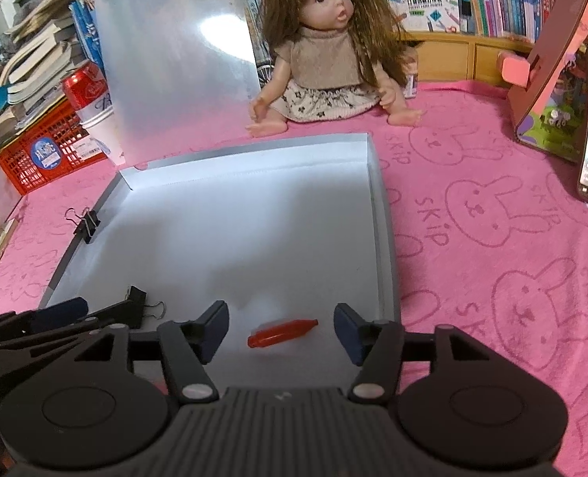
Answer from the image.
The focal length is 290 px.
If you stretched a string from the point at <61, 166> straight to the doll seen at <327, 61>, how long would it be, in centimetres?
54.9
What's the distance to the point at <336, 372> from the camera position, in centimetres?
16.0
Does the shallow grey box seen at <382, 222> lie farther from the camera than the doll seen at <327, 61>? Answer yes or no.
no
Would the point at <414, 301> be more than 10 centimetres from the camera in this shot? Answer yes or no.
yes
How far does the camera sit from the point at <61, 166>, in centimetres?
45.5
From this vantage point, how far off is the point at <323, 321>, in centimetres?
18.3
